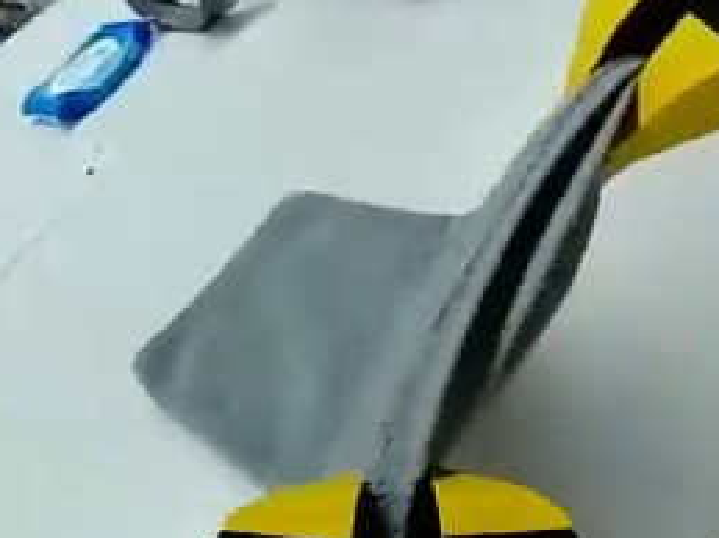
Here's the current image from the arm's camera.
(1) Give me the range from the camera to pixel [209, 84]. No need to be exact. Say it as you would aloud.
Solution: fifty-nine centimetres
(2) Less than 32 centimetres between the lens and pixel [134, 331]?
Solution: no
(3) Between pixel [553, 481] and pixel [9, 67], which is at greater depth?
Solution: pixel [9, 67]
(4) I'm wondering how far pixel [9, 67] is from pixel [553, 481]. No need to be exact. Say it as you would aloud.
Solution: ninety-five centimetres
